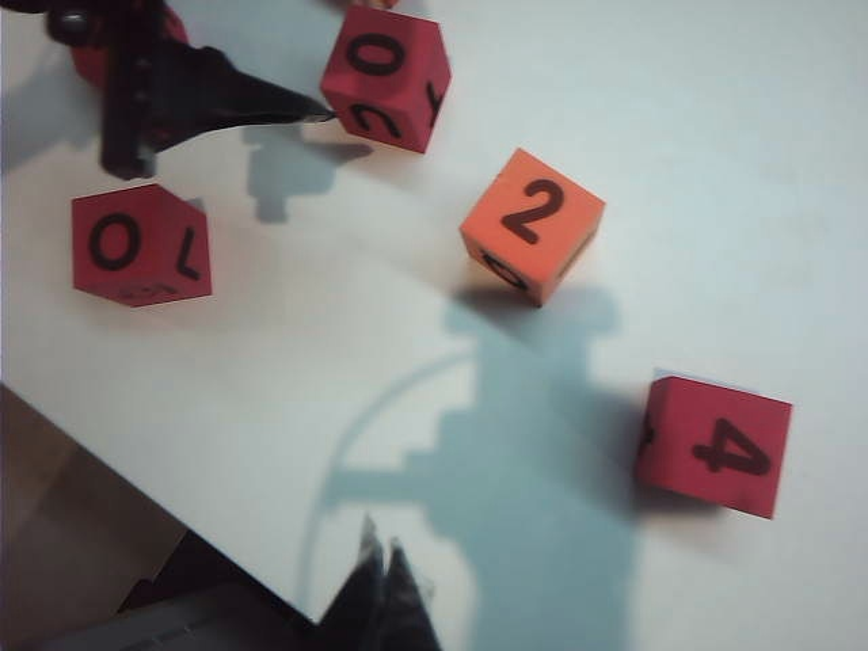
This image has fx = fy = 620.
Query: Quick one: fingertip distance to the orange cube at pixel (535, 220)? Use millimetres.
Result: 223 mm
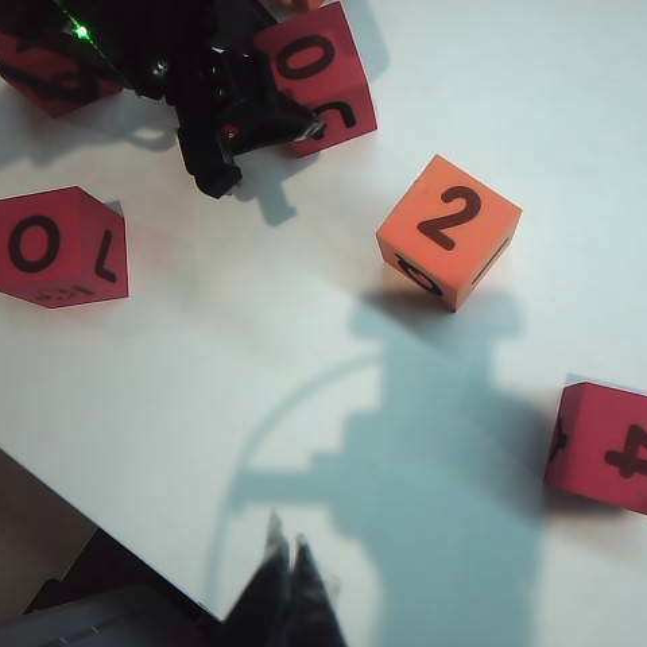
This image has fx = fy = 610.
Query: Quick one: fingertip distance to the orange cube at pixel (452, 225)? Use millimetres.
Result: 224 mm
